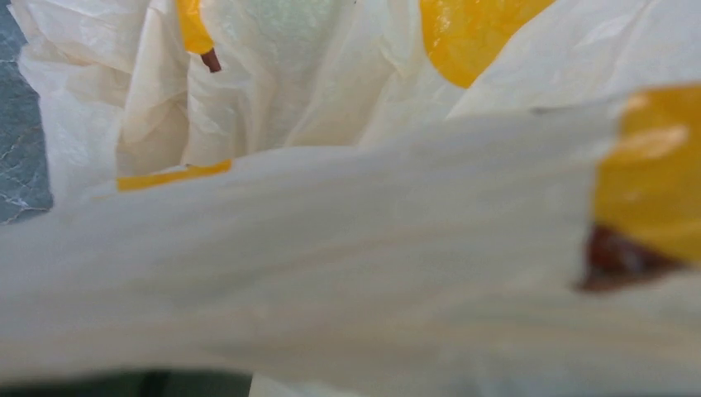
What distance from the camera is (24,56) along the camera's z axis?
13.9cm

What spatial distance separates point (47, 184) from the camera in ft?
0.480
